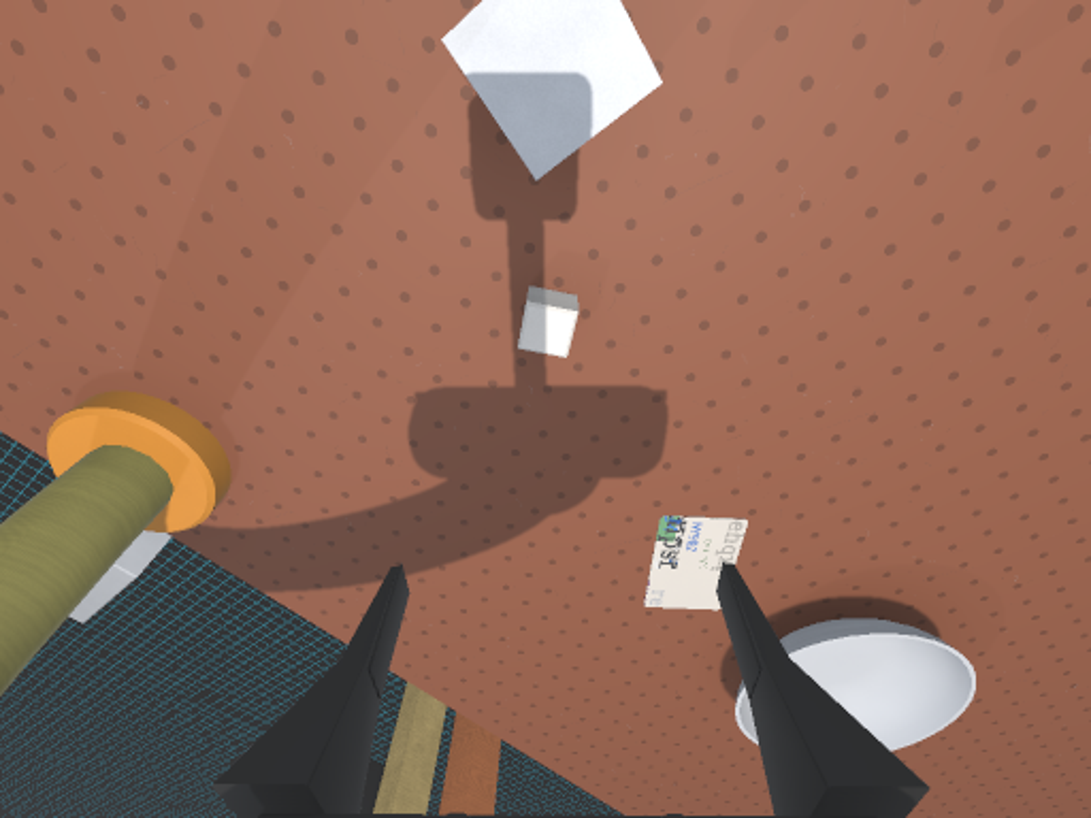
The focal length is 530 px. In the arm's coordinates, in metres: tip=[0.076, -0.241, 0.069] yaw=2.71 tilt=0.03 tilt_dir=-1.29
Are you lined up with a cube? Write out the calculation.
Cube: at (548, 322)
Going straight down, the gripper lands at: (563, 344)
Error right in the picture ≈ -0.006 m
Error up in the picture ≈ 0.021 m
Picture right, in the arm's axes = (cos(yaw), sin(yaw)) = (cos(2.71), sin(2.71)) = (-0.908, 0.418)
Picture up, in the arm's axes = (-sin(yaw), cos(yaw)) = (-0.418, -0.908)
Move = error right · picture right + error up · picture up = -0.006 · (-0.908, 0.418) + 0.021 · (-0.418, -0.908) = (-0.003, -0.022) m
Goal = tip + move = (0.076, -0.241) + (-0.003, -0.022) = (0.073, -0.263) m
Distance to move = √((-0.003)² + (-0.022)²) = 0.022 m
Lined up (within 0.02 m)? 0.022 ≥ 0.02, so no
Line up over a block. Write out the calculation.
Block: at (552, 71)
Going straight down, the gripper lands at: (563, 344)
Error right in the picture ≈ -0.003 m
Error up in the picture ≈ 0.116 m
Picture right, in the arm's axes = (cos(yaw), sin(yaw)) = (cos(2.71), sin(2.71)) = (-0.908, 0.418)
Picture up, in the arm's axes = (-sin(yaw), cos(yaw)) = (-0.418, -0.908)
Move = error right · picture right + error up · picture up = -0.003 · (-0.908, 0.418) + 0.116 · (-0.418, -0.908) = (-0.046, -0.107) m
Goal = tip + move = (0.076, -0.241) + (-0.046, -0.107) = (0.030, -0.348) m
Distance to move = √((-0.046)² + (-0.107)²) = 0.116 m
Lined up before moving (within 0.02 m)? 0.116 ≥ 0.02, so no
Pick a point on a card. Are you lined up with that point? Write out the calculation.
Card: at (691, 561)
Going straight down, the gripper lands at: (563, 344)
Error right in the picture ≈ 0.082 m
Error up in the picture ≈ -0.156 m
Picture right, in the arm's axes = (cos(yaw), sin(yaw)) = (cos(2.71), sin(2.71)) = (-0.908, 0.418)
Picture up, in the arm's axes = (-sin(yaw), cos(yaw)) = (-0.418, -0.908)
Move = error right · picture right + error up · picture up = 0.082 · (-0.908, 0.418) + (-0.156) · (-0.418, -0.908) = (-0.009, 0.176) m
Goal = tip + move = (0.076, -0.241) + (-0.009, 0.176) = (0.067, -0.065) m
Distance to move = √((-0.009)² + 0.176²) = 0.176 m
Lined up (within 0.02 m)? 0.176 ≥ 0.02, so no
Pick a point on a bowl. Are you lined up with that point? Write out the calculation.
Bowl: at (881, 678)
Going straight down, the gripper lands at: (563, 344)
Error right in the picture ≈ 0.236 m
Error up in the picture ≈ -0.276 m
Picture right, in the arm's axes = (cos(yaw), sin(yaw)) = (cos(2.71), sin(2.71)) = (-0.908, 0.418)
Picture up, in the arm's axes = (-sin(yaw), cos(yaw)) = (-0.418, -0.908)
Move = error right · picture right + error up · picture up = 0.236 · (-0.908, 0.418) + (-0.276) · (-0.418, -0.908) = (-0.099, 0.349) m
Goal = tip + move = (0.076, -0.241) + (-0.099, 0.349) = (-0.023, 0.108) m
Distance to move = √((-0.099)² + 0.349²) = 0.363 m
Lined up (within 0.02 m)? 0.363 ≥ 0.02, so no
